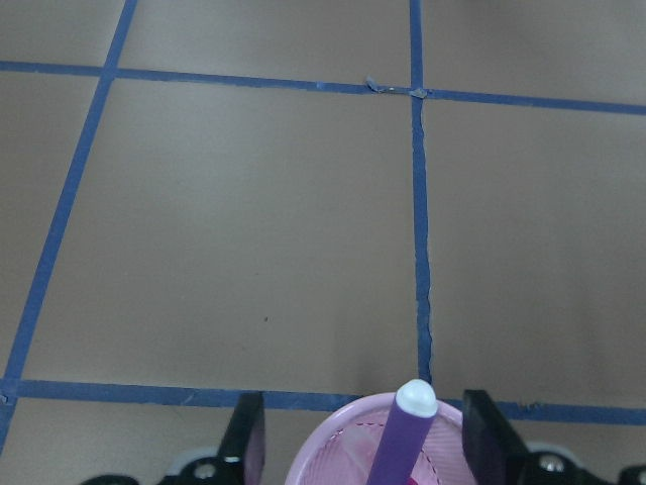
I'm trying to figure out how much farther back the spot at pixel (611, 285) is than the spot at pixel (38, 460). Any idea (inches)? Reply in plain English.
by 2.4 inches
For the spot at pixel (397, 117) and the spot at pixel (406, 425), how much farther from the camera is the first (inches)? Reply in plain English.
About 7.9 inches.
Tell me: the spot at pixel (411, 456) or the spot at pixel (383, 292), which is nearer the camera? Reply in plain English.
The spot at pixel (411, 456) is closer to the camera.
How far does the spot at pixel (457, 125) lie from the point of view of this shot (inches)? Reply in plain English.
Looks like 14.3 inches.
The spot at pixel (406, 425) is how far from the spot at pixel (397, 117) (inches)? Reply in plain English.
About 10.2 inches apart.
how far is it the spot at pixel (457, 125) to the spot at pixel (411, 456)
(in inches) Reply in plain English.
Roughly 10.6 inches in a straight line.
